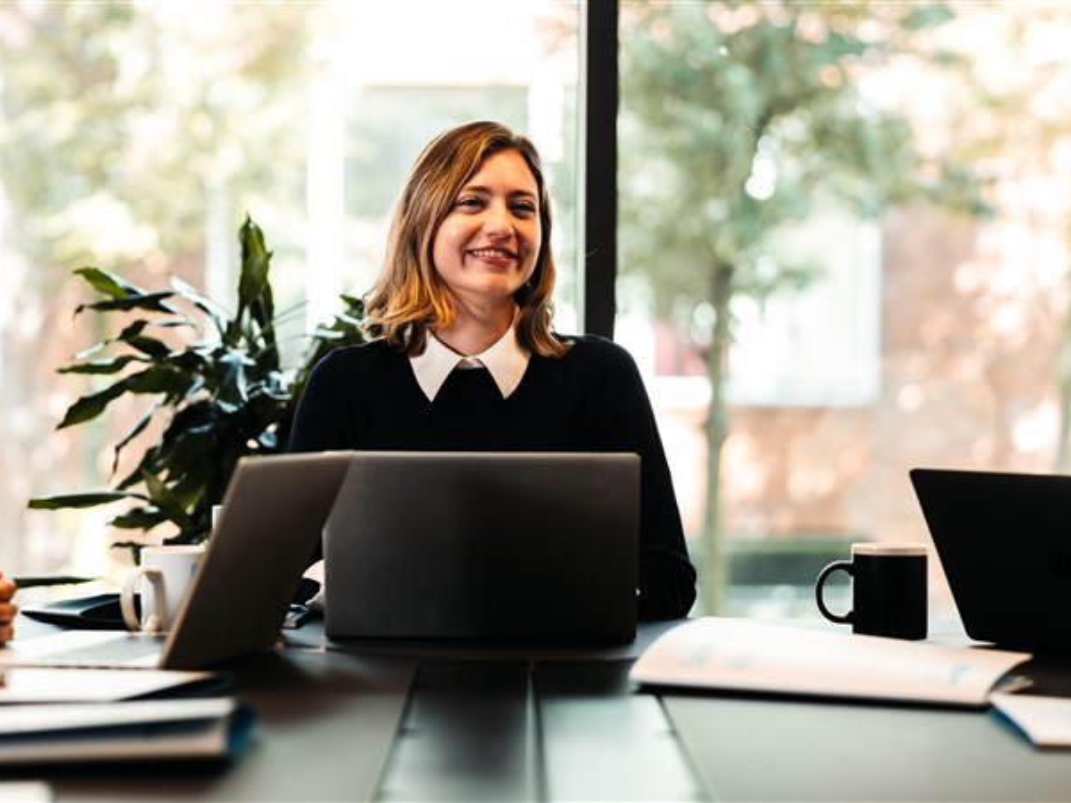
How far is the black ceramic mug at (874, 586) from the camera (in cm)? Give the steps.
Edge pixels: (814, 591), (929, 591)
Actual size ≈ 13.7 cm
Size in pixels = 929 - 814 = 115 px
Focal length ≈ 1510 px
Depth = focal length · actual size / size in pixels = 1510 · 13.7 / 115 = 179.9 cm
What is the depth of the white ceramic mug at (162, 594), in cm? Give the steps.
Edge pixels: (177, 545), (136, 630)
Actual size ≈ 10.7 cm
Size in pixels = √((177 - 136)² + (630 - 545)²) = 94 px
Depth = focal length · actual size / size in pixels = 1510 · 10.7 / 94 = 171.9 cm
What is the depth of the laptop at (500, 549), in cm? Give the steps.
Edge pixels: (322, 549), (638, 549)
Actual size ≈ 35.2 cm
Size in pixels = 638 - 322 = 316 px
Depth = focal length · actual size / size in pixels = 1510 · 35.2 / 316 = 168.2 cm
